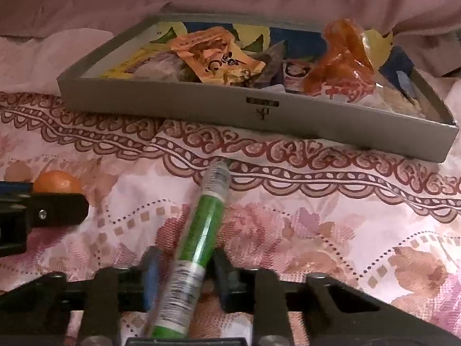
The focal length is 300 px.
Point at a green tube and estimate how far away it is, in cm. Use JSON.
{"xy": [194, 250], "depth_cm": 13.1}
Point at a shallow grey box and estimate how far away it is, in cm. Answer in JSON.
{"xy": [296, 115], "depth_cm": 20.4}
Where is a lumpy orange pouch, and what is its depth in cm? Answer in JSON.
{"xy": [213, 54], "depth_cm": 25.0}
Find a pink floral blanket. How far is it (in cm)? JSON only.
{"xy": [415, 233], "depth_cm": 14.1}
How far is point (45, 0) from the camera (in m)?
0.544
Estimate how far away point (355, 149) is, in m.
0.200
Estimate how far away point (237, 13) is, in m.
0.399
